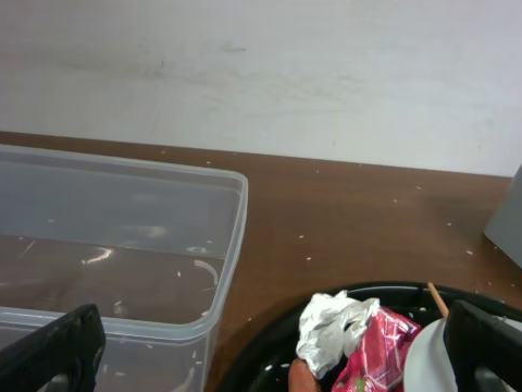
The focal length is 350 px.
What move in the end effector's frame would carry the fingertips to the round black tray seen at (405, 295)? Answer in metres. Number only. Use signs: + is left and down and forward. (-0.123, 0.160, 0.190)
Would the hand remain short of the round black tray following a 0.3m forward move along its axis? no
